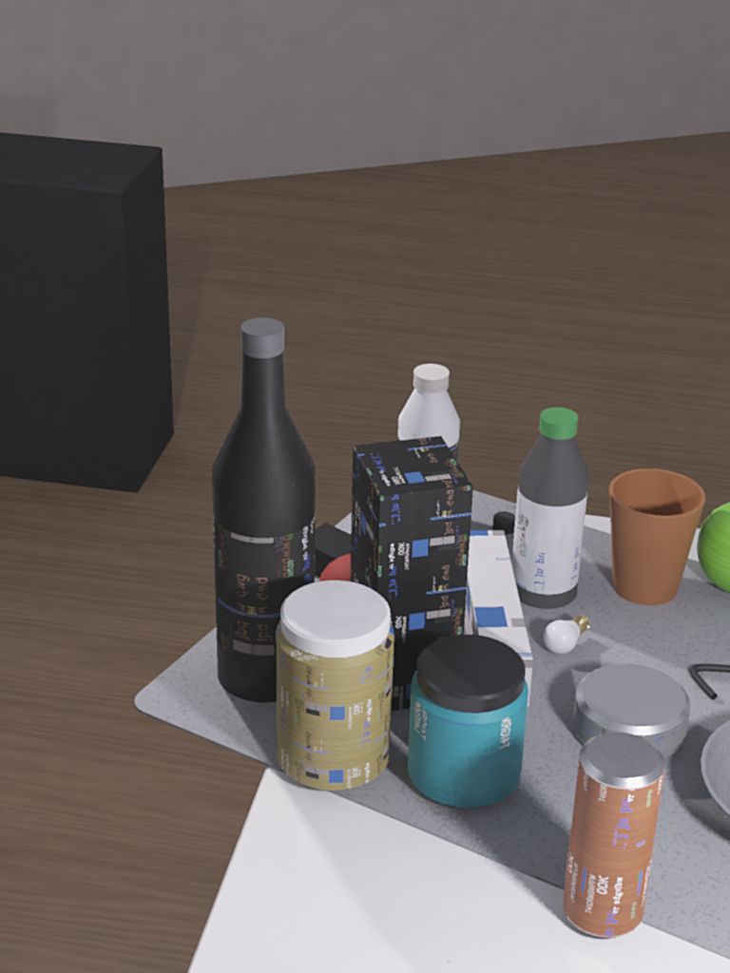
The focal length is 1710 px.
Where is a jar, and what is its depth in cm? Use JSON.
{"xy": [334, 685], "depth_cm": 117.6}
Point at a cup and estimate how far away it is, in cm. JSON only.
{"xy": [652, 539], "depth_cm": 139.9}
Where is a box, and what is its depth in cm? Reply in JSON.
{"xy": [412, 543], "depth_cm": 123.7}
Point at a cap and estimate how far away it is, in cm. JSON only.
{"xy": [504, 522], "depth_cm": 152.9}
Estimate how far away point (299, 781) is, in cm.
123.0
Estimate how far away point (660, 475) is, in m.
1.450
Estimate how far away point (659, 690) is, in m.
1.285
